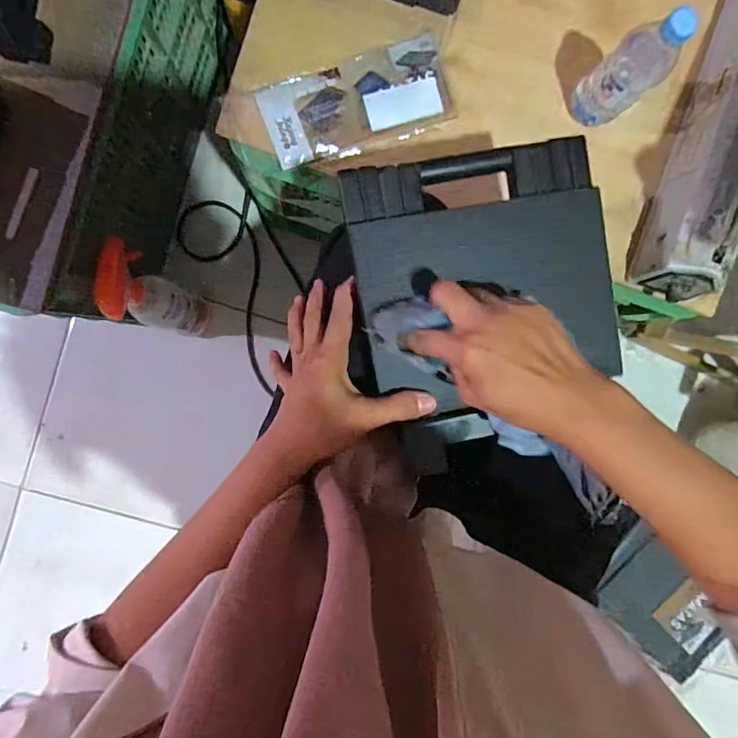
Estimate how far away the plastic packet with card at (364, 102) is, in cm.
51.4
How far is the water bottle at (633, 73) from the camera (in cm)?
46.5
